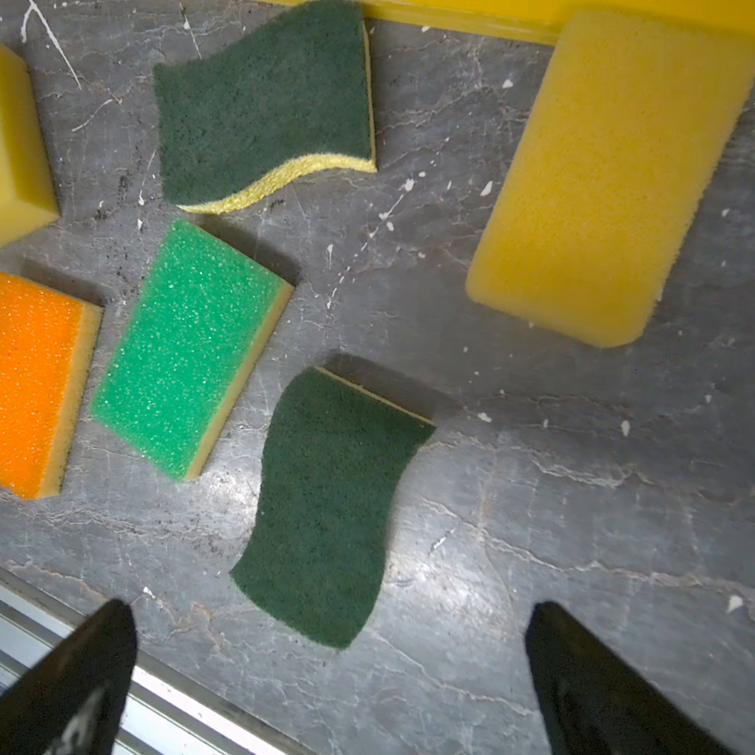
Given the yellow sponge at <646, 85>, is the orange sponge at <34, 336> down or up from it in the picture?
down

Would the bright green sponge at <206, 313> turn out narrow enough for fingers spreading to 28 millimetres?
nope

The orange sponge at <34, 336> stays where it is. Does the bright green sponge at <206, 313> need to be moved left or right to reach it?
left

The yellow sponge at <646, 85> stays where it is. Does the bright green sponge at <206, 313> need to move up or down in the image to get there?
up

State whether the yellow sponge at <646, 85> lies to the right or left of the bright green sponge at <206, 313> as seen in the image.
right

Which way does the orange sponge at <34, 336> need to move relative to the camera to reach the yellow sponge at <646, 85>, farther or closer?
closer

